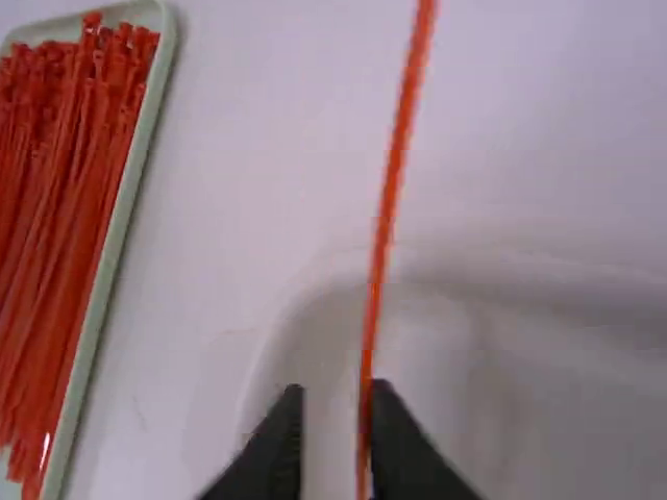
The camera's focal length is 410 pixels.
Input: Which of pixel (14,305) and pixel (237,254) is at the greater distance from the camera? Tell me briefly.
Output: Pixel (14,305) is further away.
Input: I'm trying to tell which is farther from the camera, pixel (417,53) or pixel (23,391). Tell me briefly.
Output: Pixel (23,391) is deeper.
Input: From the camera's point of view, is pixel (523,41) more than 8 inches away? Write 1 for yes and 0 for no.
Output: 0
Input: How much distance separates the camera from pixel (516,396)? Tell me briefly.
Output: It's about 5.3 inches away.
Input: Depth estimate for pixel (96,301), please. Tell me briefly.
Output: Somewhere near 9.8 inches.
Input: Can you estimate how far pixel (14,305) is from pixel (417,53)? Tell me briefly.
Output: Around 12.9 inches, point to point.
